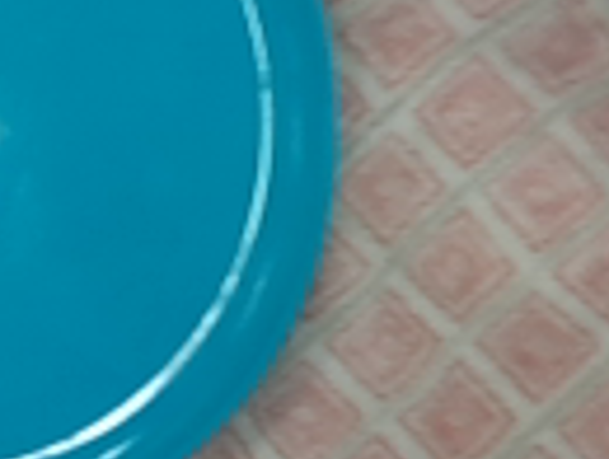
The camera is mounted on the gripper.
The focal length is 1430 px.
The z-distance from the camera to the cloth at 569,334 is 28.3 centimeters.
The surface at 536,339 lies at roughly 28.4 centimeters from the camera.
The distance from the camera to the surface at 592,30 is 26.9 centimeters.
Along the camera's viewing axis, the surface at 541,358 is 28.5 centimeters out.
